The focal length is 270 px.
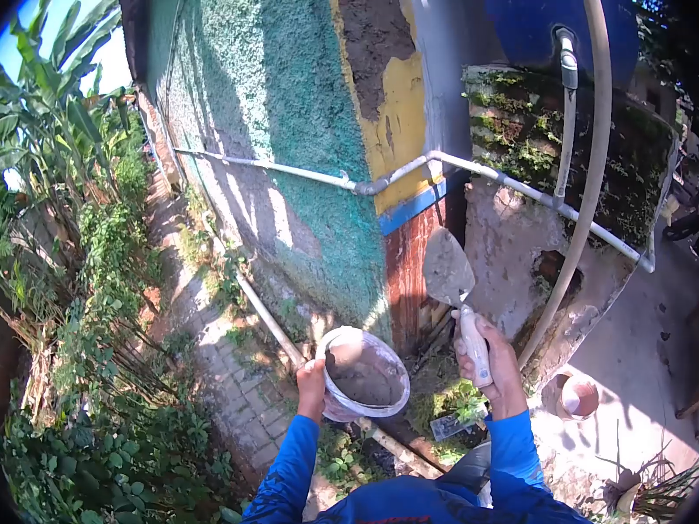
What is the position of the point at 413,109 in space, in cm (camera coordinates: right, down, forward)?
(17.3, -41.3, 63.1)

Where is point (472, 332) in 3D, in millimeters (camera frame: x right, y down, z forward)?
(182, 103, 361)

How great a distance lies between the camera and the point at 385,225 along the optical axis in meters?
0.725

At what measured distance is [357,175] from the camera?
25.78 inches

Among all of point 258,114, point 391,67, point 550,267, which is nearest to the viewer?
point 391,67

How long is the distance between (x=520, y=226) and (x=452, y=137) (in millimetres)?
378

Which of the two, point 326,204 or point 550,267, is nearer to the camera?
point 550,267

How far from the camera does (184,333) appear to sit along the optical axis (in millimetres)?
1986

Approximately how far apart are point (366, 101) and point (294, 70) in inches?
9.03

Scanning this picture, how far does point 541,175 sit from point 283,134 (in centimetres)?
77.7

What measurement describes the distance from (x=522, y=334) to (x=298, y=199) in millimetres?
1017

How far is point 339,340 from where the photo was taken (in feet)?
2.258

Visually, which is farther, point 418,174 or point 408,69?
point 418,174

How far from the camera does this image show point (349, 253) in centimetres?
95.8

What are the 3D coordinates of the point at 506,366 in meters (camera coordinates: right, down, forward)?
(0.217, 0.142, 0.305)

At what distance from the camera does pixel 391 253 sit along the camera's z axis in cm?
81.8

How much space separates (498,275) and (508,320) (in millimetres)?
209

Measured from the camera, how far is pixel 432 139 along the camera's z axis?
73.5 cm

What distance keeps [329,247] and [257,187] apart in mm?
636

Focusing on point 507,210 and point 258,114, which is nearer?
point 507,210

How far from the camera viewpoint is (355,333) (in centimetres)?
70.6

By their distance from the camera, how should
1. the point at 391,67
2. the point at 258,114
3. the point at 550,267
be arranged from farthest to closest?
1. the point at 258,114
2. the point at 550,267
3. the point at 391,67

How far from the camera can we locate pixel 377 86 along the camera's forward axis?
530mm
